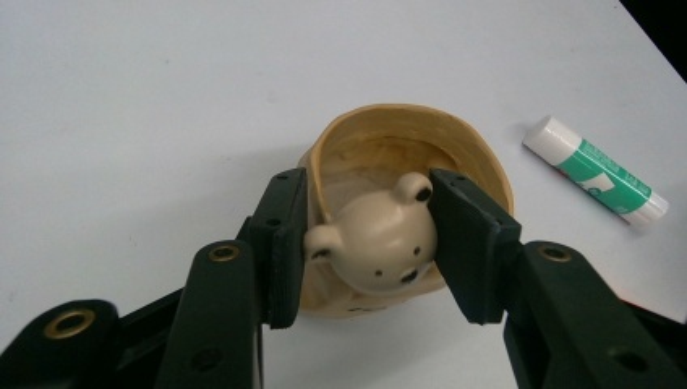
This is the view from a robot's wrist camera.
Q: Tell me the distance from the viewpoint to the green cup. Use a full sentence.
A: I can't see the green cup here.
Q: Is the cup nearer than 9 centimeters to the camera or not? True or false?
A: false
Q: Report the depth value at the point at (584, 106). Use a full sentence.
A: The camera is separated from the point at (584, 106) by 29.3 centimeters.
